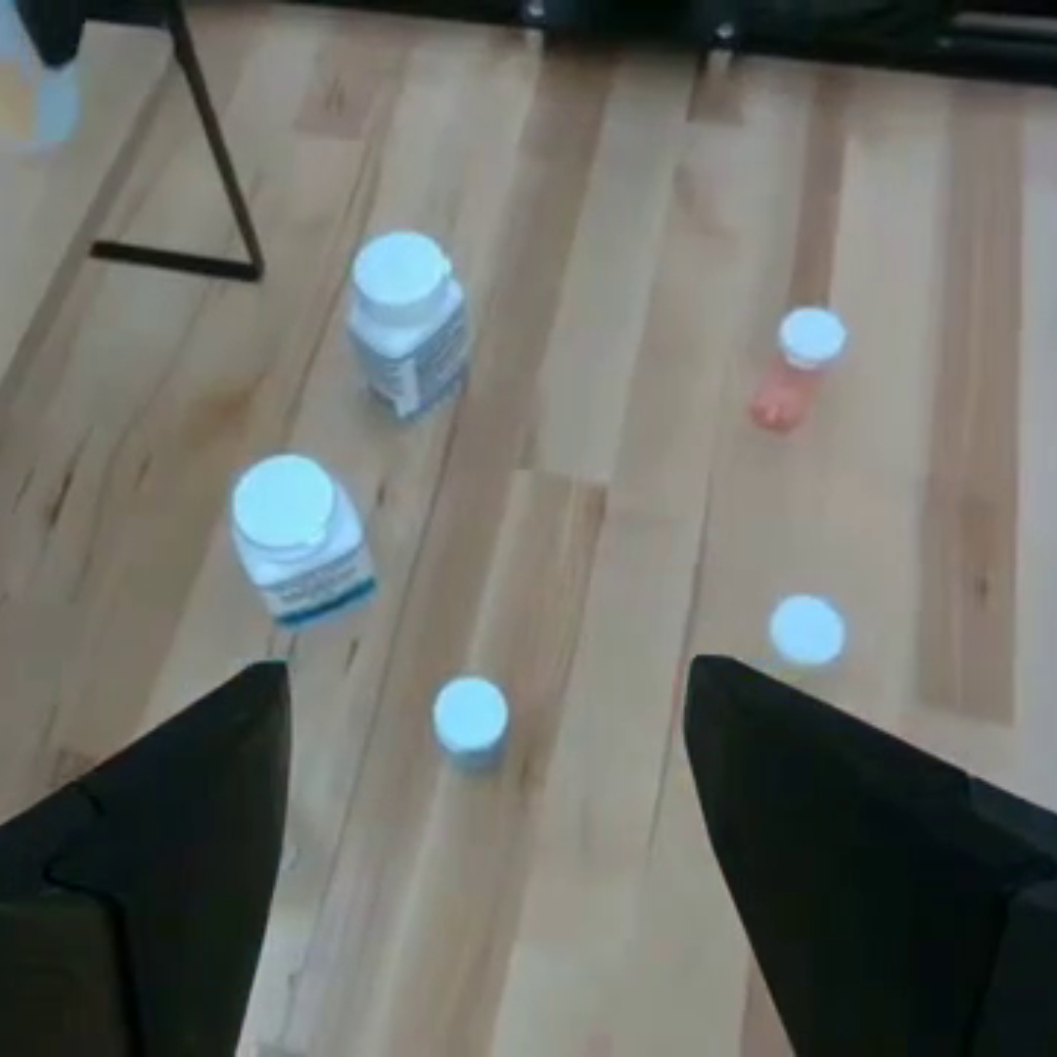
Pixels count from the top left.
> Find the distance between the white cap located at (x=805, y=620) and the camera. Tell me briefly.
The camera sees the white cap located at (x=805, y=620) at a depth of 0.35 meters.
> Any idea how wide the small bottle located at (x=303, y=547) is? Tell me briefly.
The real-world width of the small bottle located at (x=303, y=547) is close to 0.05 meters.
